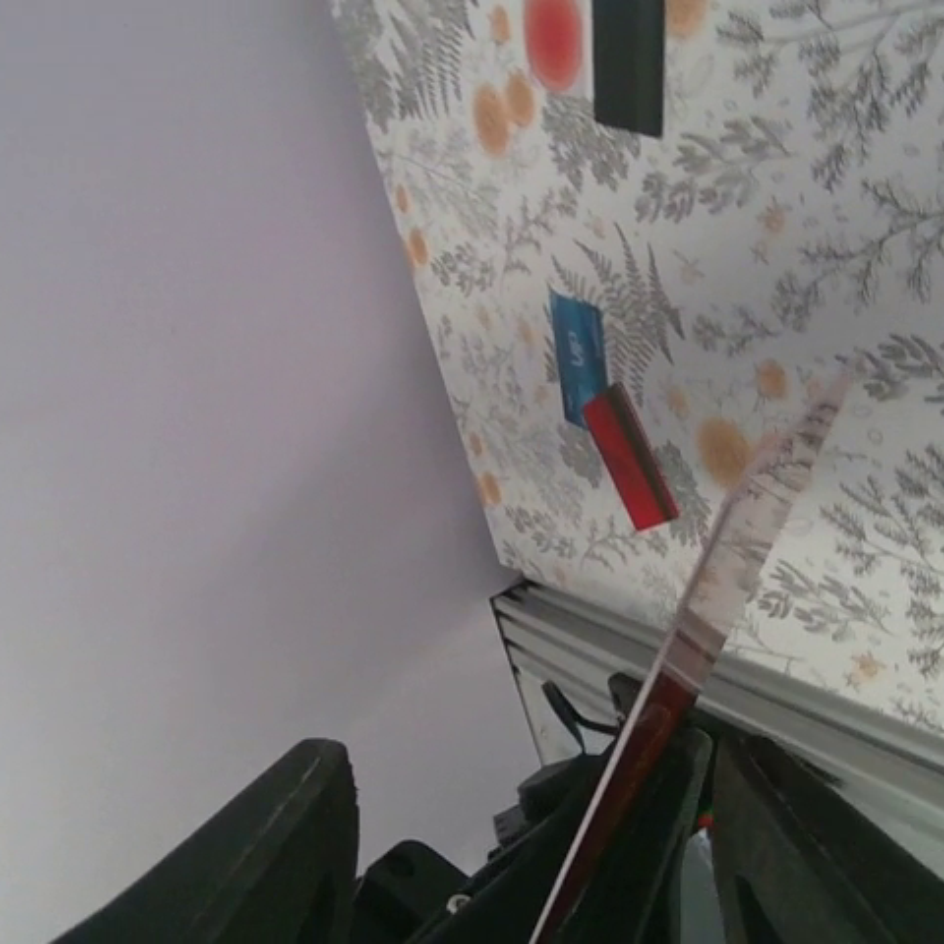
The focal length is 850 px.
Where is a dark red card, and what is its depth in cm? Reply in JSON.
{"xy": [608, 412], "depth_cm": 50.3}
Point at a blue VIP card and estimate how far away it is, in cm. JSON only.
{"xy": [579, 335], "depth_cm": 50.4}
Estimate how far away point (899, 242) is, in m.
0.294
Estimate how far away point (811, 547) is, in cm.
39.1
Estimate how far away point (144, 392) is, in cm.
64.2
